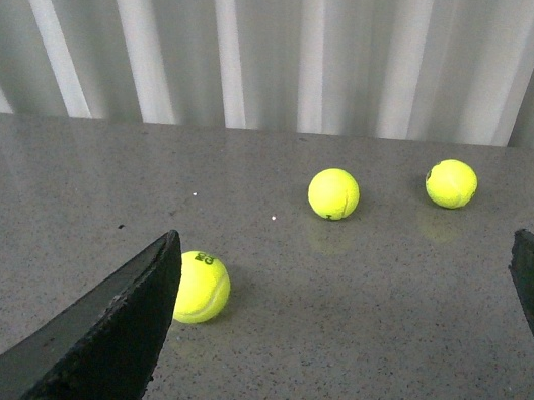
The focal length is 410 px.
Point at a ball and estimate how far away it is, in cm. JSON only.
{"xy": [203, 291], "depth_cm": 36.4}
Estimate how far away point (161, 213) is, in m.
0.528
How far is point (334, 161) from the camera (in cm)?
67.1
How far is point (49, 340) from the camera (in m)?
0.064
